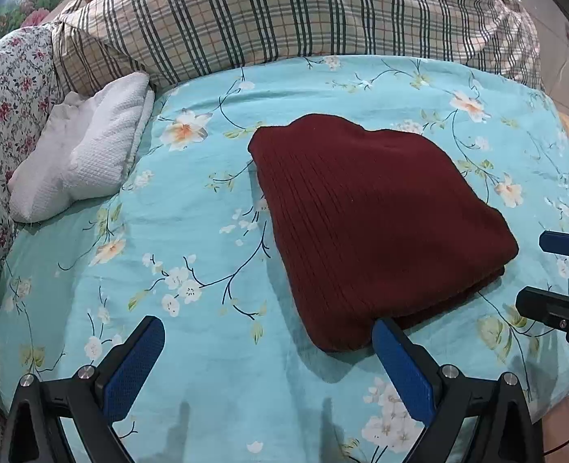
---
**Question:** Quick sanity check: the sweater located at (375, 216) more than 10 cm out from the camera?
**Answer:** yes

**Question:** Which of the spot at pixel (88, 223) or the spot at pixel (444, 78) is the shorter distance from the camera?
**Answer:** the spot at pixel (88, 223)

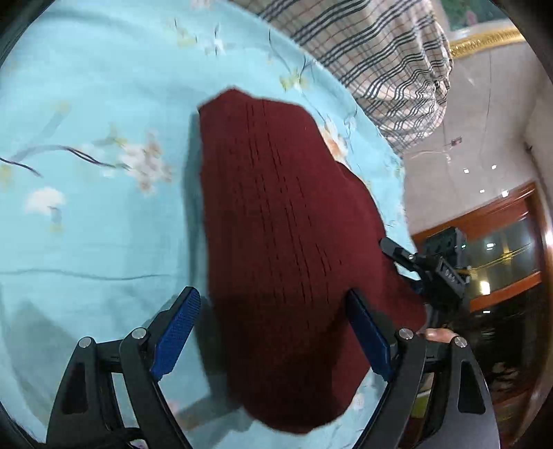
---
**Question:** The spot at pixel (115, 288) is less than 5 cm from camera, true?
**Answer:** no

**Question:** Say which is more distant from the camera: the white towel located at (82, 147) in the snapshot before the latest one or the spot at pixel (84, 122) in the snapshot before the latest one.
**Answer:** the spot at pixel (84, 122) in the snapshot before the latest one

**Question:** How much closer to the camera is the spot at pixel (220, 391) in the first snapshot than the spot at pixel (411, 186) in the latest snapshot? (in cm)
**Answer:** 116.5 cm

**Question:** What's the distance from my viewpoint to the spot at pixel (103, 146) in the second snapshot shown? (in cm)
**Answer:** around 10.2 cm

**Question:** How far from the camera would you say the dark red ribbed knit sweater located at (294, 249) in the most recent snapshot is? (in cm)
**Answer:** around 11.7 cm

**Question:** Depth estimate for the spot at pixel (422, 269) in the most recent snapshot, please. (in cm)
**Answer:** around 17.4 cm

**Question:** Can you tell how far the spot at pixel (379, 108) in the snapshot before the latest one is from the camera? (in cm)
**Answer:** around 39.2 cm

